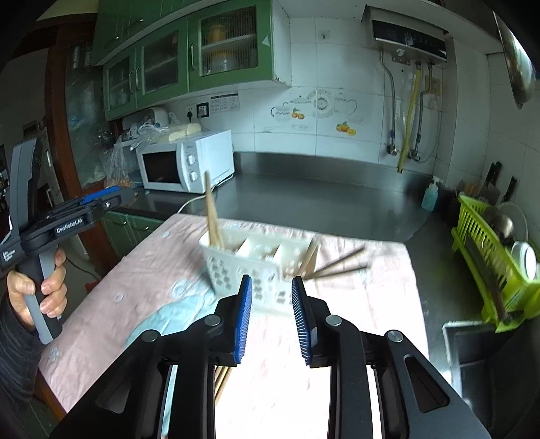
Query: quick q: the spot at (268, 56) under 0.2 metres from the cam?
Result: no
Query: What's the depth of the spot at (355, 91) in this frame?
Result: 0.764 metres
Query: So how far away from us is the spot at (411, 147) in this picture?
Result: 0.794 metres
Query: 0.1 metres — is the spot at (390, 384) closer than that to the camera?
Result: yes
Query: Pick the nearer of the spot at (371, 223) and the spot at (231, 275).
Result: the spot at (231, 275)
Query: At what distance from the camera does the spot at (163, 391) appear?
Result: 0.050 metres
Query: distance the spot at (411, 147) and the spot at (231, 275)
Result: 1.017 metres
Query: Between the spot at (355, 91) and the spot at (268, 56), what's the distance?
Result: 0.470 metres
